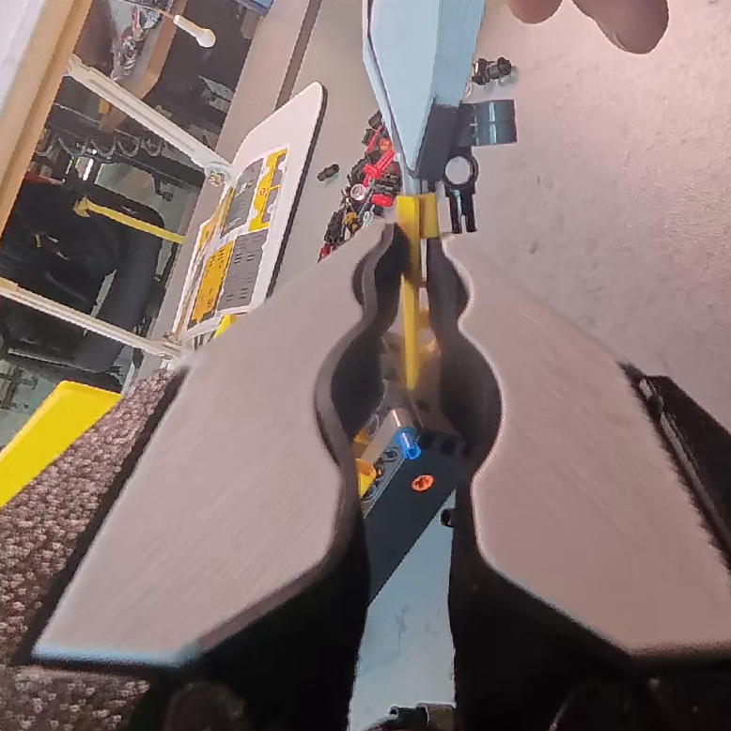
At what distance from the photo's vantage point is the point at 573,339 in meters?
0.100

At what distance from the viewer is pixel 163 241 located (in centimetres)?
245.8

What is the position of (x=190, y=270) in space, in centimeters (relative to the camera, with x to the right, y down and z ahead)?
(-14.1, -8.2, 63.3)

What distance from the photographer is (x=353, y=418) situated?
0.108 metres

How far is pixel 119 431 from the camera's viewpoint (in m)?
0.090

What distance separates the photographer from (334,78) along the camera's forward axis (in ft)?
1.525

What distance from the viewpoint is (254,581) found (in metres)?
0.073

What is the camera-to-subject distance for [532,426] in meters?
0.087

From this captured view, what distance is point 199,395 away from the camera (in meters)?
0.094

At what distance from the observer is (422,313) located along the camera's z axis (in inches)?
5.41
